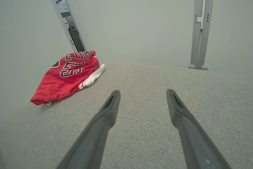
the garment seen at [64, 74] breadth ... 4.5 in
the garment seen at [64, 74] depth ... 14.6 in
